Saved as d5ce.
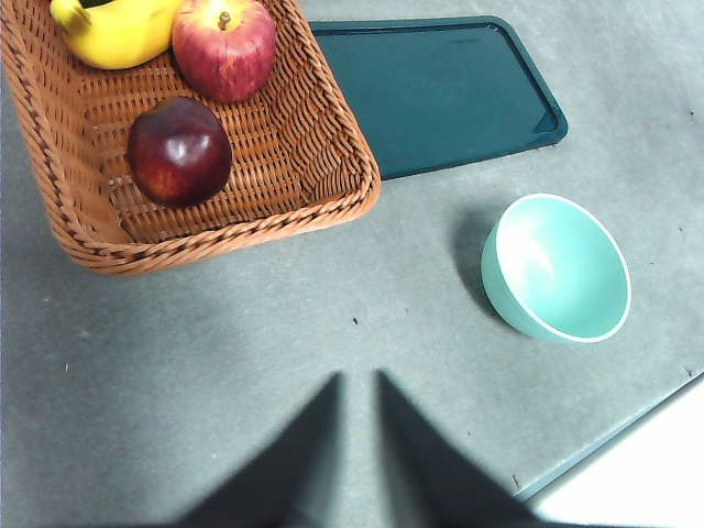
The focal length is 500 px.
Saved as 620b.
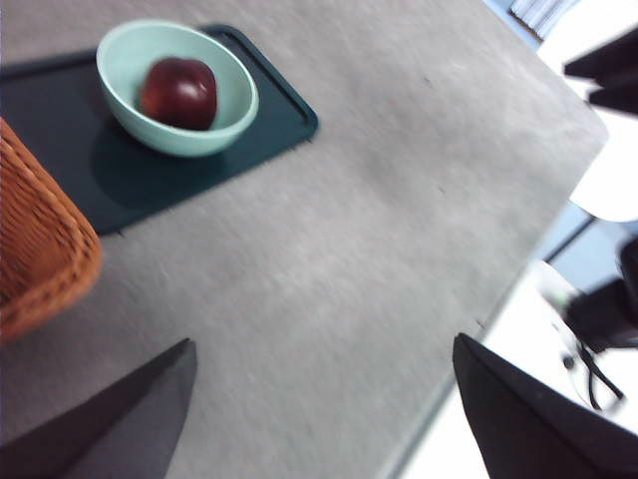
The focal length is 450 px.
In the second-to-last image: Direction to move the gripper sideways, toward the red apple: left.
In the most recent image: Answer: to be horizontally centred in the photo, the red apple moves right.
